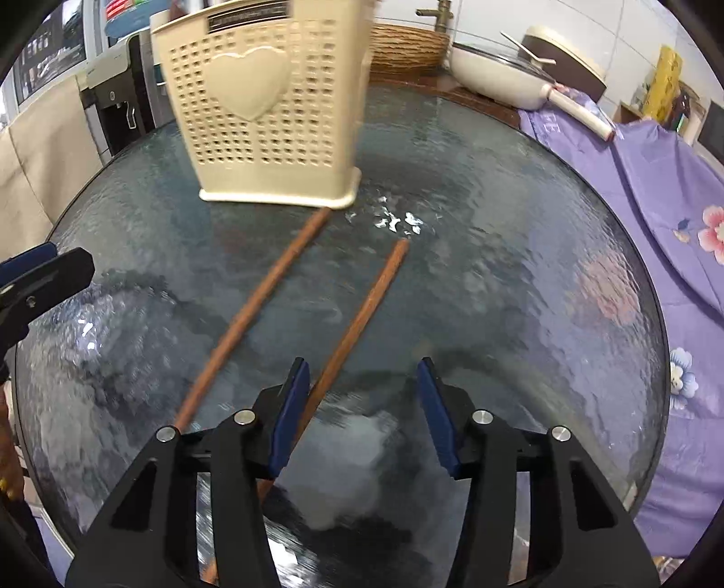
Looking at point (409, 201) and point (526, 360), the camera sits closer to point (526, 360).
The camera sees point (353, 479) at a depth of 102 millimeters.
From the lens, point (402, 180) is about 232 millimeters away.
